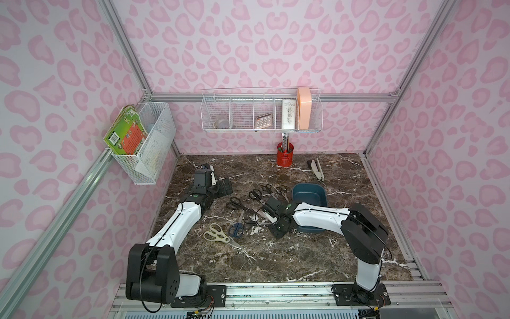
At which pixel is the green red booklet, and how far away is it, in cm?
(126, 135), 73.3 cm
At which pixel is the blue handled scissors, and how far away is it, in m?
(236, 230), 0.911 m
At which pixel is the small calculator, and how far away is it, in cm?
(265, 121), 95.2 cm
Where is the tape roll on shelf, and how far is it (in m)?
(221, 123), 0.944 m
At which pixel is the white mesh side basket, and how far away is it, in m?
(146, 167), 0.742 m
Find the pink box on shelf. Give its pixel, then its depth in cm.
(304, 93), 84.3 cm
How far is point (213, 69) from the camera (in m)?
0.895
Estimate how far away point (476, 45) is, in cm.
63.9
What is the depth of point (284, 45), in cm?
82.6
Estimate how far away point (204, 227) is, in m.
0.932
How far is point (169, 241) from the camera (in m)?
0.459
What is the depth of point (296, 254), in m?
0.850
